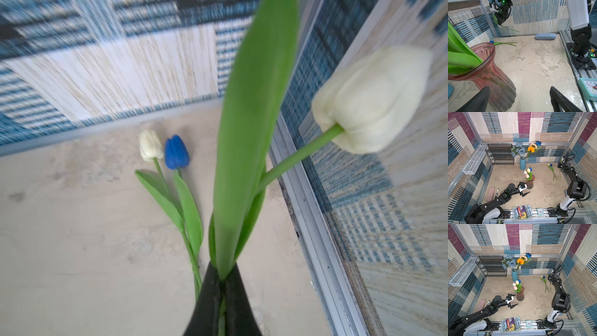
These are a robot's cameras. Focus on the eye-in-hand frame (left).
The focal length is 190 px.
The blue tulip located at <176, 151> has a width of 3 centimetres.
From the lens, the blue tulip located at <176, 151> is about 25 centimetres away.
